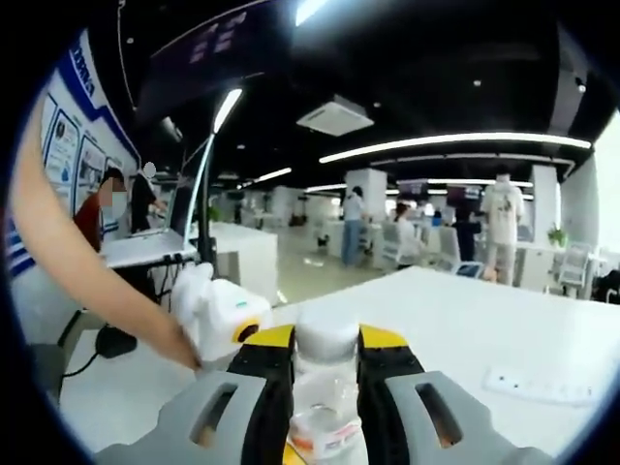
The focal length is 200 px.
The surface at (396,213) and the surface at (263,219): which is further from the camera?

the surface at (263,219)

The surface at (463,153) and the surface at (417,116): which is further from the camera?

the surface at (463,153)

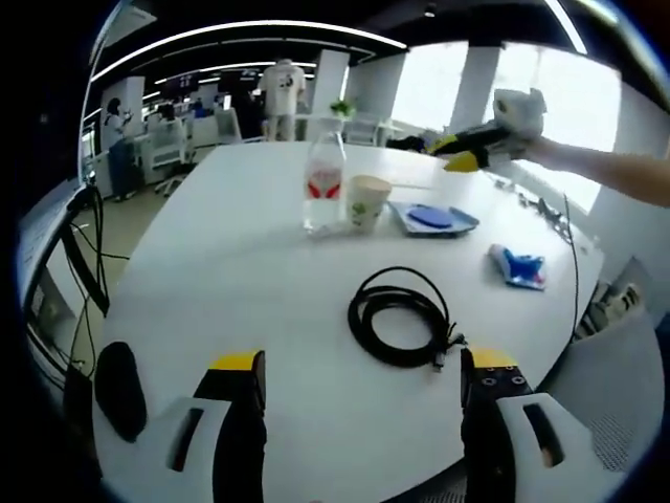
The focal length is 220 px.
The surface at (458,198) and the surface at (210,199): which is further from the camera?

the surface at (458,198)

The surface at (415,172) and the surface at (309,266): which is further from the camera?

the surface at (415,172)

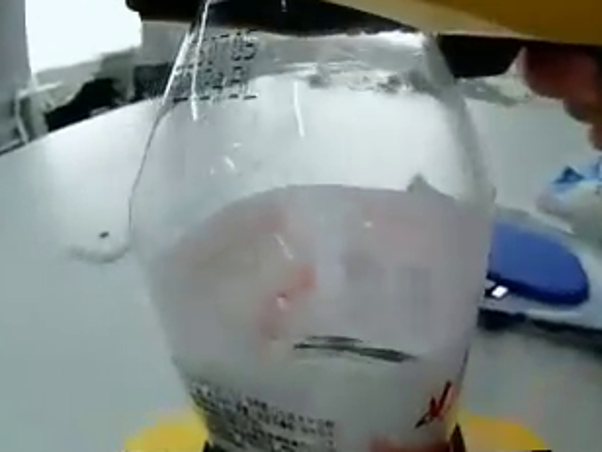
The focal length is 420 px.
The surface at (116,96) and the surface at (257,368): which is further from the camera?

the surface at (116,96)

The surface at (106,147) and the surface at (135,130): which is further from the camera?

the surface at (135,130)

